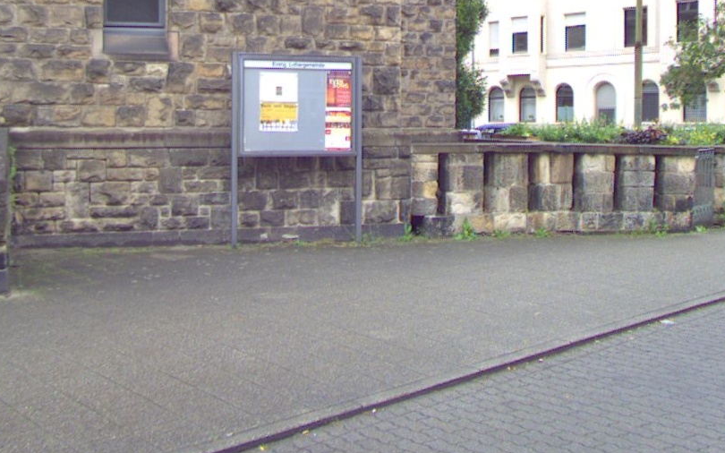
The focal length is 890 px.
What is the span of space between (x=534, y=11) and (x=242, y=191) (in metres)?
41.5

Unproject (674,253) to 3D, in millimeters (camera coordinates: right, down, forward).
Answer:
(3278, 251, 9799)

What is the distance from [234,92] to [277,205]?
52.0 inches

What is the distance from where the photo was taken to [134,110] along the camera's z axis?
915 centimetres

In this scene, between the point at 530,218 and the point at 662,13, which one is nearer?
the point at 530,218

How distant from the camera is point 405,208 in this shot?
10.3 meters

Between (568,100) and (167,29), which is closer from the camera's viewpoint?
(167,29)

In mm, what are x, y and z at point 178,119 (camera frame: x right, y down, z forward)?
(-1971, -1096, 9332)

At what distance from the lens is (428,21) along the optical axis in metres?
13.7

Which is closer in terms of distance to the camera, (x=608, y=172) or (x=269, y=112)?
(x=269, y=112)

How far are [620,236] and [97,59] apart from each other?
6.44m

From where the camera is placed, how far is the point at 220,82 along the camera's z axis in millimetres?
9473

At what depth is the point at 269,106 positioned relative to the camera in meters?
9.39

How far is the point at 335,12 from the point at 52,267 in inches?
165

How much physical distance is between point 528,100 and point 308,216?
42.4m

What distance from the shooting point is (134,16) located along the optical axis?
1071 centimetres

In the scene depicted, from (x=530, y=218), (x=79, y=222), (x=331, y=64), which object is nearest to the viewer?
(x=79, y=222)

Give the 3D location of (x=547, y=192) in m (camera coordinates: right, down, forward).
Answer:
(2.22, -0.42, 11.00)

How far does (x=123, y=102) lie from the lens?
9.13 metres

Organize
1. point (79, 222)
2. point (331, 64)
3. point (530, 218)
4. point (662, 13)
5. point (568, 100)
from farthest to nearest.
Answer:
point (568, 100) > point (662, 13) > point (530, 218) > point (331, 64) > point (79, 222)

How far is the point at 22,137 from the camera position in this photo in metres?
8.68

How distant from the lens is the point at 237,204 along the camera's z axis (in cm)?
936

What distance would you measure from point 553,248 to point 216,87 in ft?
13.1
